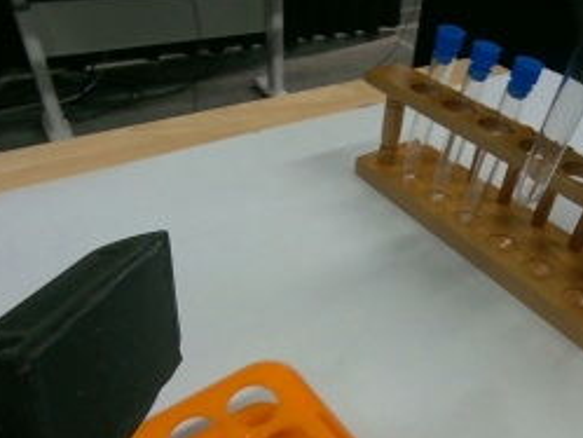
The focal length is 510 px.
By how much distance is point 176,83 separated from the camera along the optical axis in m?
2.079

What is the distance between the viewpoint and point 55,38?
63.25 inches

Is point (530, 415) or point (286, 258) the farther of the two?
point (286, 258)

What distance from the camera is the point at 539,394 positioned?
0.787 feet

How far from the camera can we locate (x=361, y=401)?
0.241 meters

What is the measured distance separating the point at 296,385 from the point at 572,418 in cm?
14.4

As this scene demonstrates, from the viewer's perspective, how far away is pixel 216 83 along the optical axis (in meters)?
2.094

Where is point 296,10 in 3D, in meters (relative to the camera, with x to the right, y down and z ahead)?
(0.030, -0.964, 2.404)

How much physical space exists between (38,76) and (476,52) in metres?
1.577

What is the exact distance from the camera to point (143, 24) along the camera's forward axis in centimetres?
168.0

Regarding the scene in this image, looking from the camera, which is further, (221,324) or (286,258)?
(286,258)

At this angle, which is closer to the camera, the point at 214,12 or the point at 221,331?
the point at 221,331

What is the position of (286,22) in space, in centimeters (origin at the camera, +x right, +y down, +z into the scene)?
(-1.3, -91.2, 241.6)

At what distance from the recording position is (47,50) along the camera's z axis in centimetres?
162.2

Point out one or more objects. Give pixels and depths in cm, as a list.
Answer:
- wooden rack (525, 235): 32.1 cm
- tube (560, 118): 20.5 cm

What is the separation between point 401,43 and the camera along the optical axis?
263.7 cm

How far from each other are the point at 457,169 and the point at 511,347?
164 millimetres

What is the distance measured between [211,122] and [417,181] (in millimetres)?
233
